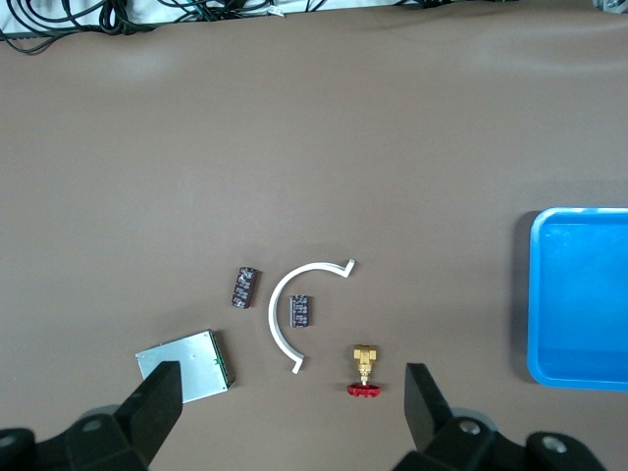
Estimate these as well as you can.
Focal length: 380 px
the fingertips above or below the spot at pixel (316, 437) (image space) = above
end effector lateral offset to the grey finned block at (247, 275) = 10.0 cm left
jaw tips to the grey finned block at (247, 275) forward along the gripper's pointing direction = 43.5 cm
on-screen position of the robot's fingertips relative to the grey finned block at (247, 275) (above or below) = below
